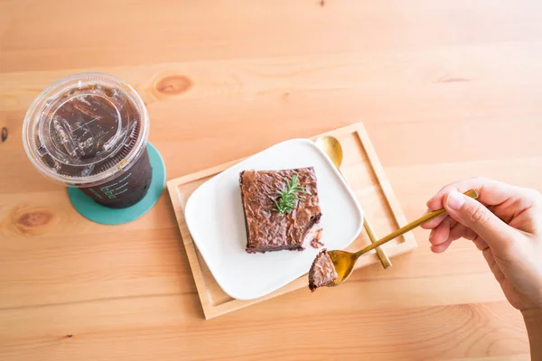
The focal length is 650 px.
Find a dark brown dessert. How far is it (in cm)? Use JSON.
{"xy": [268, 213], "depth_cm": 67.1}
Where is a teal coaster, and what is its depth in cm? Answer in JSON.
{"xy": [123, 213], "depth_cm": 69.8}
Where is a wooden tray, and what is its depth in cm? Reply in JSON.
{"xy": [362, 188], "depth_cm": 72.0}
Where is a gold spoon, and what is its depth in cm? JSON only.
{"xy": [351, 258], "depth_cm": 65.8}
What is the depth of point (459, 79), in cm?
77.6
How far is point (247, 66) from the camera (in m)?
0.765
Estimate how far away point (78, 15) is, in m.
0.773
